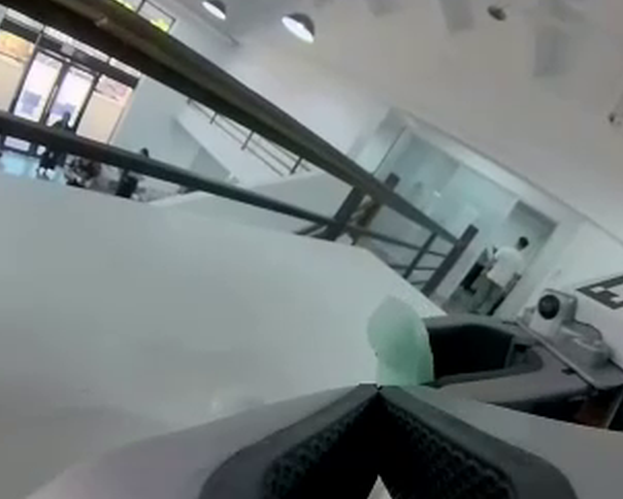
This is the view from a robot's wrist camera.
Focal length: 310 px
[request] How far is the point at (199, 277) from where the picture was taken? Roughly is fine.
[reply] It's roughly 470 millimetres from the lens.
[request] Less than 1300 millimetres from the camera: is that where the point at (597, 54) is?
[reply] no
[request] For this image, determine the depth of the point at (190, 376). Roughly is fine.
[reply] Estimated at 300 millimetres.
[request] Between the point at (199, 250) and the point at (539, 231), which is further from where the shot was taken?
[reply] My answer is the point at (539, 231).
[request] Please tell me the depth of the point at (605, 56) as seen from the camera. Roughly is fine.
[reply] Roughly 2192 millimetres.
